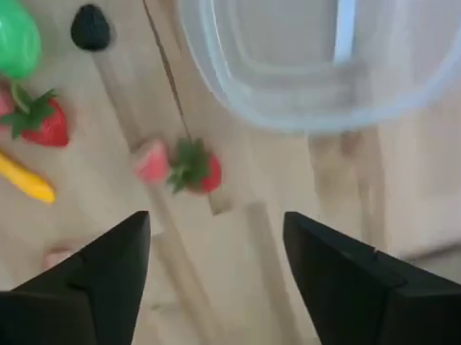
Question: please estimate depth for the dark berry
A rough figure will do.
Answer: It's roughly 19cm from the lens.

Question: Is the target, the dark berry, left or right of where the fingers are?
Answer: Left, no doubt.

